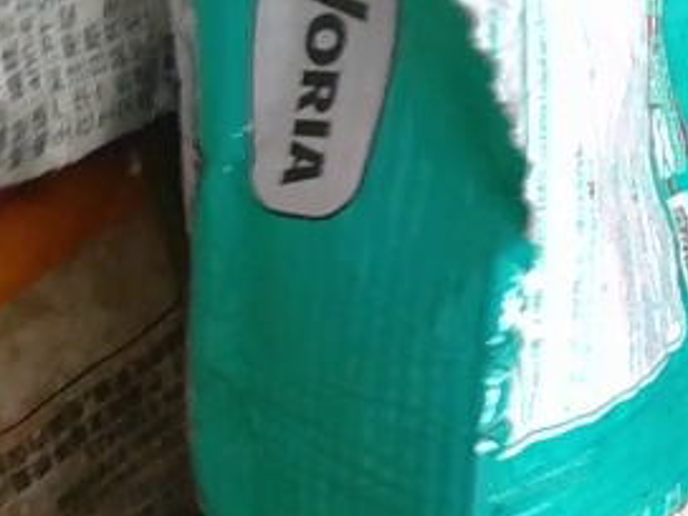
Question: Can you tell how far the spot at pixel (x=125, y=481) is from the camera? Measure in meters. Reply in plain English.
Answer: Relative to the camera, the spot at pixel (x=125, y=481) sits at a depth of 0.096 meters.

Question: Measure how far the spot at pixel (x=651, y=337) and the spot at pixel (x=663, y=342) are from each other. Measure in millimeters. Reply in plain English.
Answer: The distance of the spot at pixel (x=651, y=337) from the spot at pixel (x=663, y=342) is about 5 millimeters.

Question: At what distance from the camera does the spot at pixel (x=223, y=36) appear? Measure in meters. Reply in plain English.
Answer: Seen from the camera, the spot at pixel (x=223, y=36) lies at a depth of 0.071 meters.

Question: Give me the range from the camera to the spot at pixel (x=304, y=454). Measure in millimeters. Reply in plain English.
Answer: The depth of the spot at pixel (x=304, y=454) is 73 millimeters.

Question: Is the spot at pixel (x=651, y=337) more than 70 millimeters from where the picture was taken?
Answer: yes

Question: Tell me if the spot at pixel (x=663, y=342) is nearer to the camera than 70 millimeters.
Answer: no

